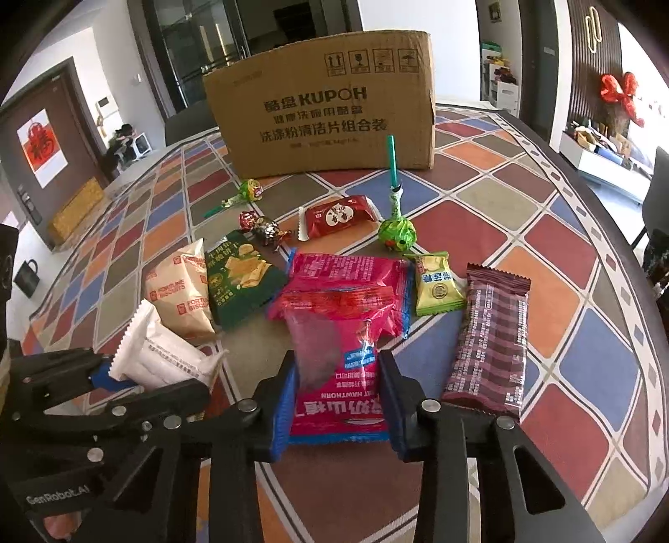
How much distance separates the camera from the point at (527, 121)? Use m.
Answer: 2.067 m
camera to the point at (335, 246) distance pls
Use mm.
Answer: 187 mm
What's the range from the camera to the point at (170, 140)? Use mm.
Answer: 788 mm
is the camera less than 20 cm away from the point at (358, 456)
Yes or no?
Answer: Yes
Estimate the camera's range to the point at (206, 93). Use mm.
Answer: 188 mm
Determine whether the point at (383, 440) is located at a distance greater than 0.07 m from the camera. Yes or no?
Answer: Yes
